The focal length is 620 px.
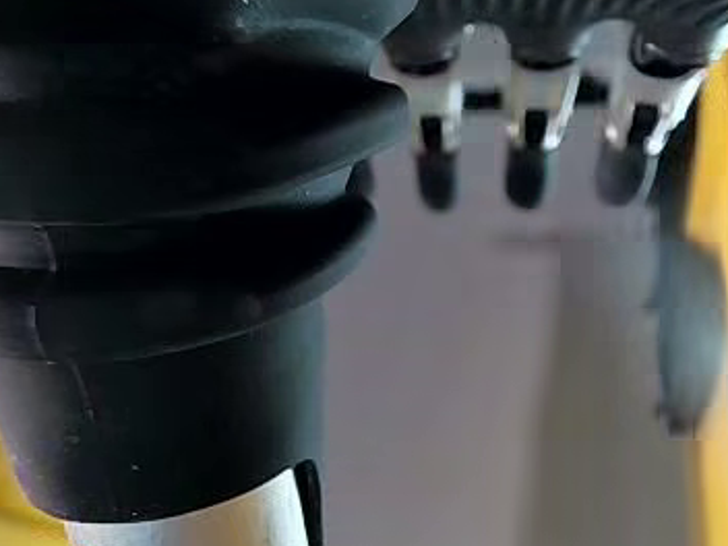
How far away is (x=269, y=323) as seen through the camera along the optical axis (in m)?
0.072

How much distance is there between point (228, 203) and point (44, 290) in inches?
0.78

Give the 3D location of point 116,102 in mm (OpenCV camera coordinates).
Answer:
(-20, -14, 56)

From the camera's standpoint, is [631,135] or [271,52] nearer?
[271,52]

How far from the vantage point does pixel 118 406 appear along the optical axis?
73mm

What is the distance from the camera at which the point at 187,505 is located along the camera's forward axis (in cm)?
8.1

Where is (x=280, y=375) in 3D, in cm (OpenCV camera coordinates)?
(-1.0, 1.3, 7.8)

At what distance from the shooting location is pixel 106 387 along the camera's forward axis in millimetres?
72

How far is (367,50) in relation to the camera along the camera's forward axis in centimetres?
7.0

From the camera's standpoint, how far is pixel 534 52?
0.406 feet

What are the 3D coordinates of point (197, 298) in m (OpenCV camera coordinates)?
(-0.016, 0.003, 0.065)

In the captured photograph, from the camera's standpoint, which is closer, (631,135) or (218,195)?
(218,195)

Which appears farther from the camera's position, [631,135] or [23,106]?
[631,135]

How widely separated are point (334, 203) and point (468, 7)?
57mm

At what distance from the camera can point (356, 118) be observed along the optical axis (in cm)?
6.7

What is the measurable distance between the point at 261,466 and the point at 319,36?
0.053 metres

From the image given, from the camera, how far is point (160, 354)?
0.069m

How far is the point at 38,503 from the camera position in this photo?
8.4 centimetres

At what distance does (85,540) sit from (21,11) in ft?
0.209

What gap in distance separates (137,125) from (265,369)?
32 mm
